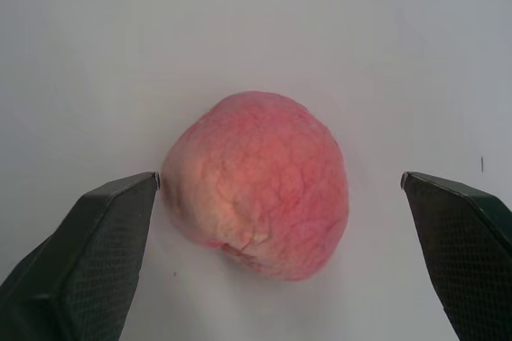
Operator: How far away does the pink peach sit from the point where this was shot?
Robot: about 9.4 centimeters
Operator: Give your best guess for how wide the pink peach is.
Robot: about 5.8 centimeters
